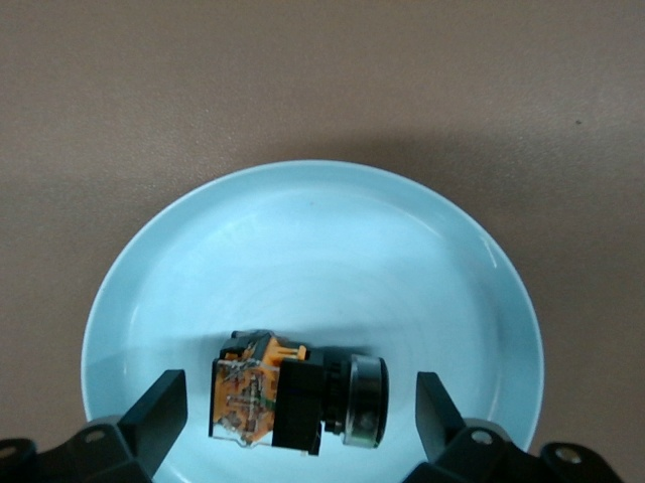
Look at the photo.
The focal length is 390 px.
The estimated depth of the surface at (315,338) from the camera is 6.6 inches.
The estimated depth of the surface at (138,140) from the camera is 6.2 inches.
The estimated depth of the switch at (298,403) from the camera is 5.7 inches.
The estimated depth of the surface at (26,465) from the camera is 3.8 inches.
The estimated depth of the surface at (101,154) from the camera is 6.2 inches.
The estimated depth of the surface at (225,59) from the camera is 6.0 inches.
